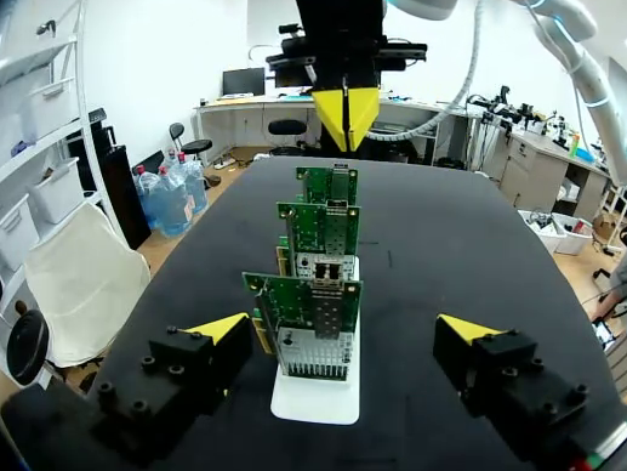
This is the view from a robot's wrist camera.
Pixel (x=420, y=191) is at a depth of 0.5 metres.
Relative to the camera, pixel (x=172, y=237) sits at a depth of 1.7 metres.
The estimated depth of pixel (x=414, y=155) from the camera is 2.6 metres.
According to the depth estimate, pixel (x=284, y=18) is 2.2 metres from the camera.
